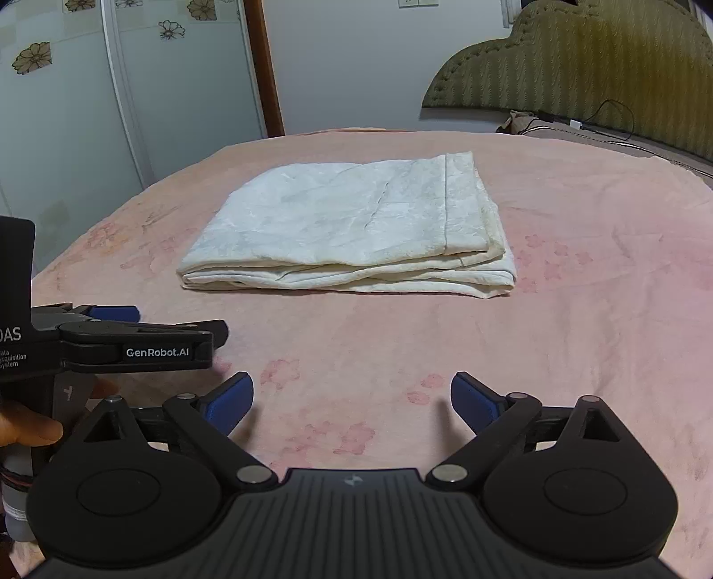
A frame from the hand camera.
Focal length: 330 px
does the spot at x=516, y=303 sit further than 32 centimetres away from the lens no
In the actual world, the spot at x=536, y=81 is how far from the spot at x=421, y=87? Around 54.3 centimetres.
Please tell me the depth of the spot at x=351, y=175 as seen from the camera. Its depth is about 37.2 centimetres.
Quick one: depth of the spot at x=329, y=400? Depth: 18.0 centimetres.
